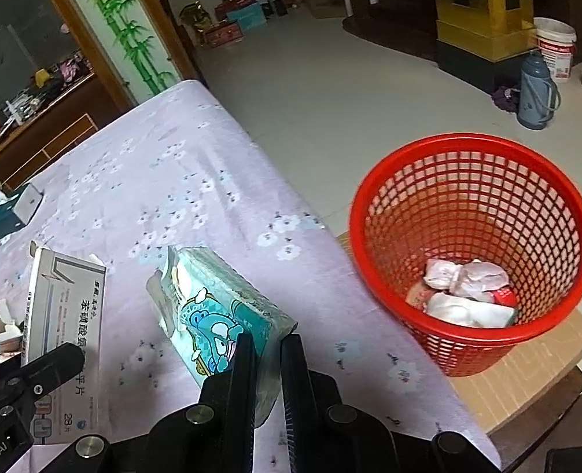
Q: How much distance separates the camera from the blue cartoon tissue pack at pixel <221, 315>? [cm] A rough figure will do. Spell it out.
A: thirteen centimetres
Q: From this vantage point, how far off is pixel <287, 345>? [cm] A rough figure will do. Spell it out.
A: eleven centimetres
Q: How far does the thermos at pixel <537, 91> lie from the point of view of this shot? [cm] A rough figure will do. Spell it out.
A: one hundred twenty-two centimetres
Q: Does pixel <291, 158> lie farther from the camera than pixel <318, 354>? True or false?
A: true
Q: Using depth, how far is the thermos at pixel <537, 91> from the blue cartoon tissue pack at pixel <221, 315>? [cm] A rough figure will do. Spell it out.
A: one hundred seventy-three centimetres
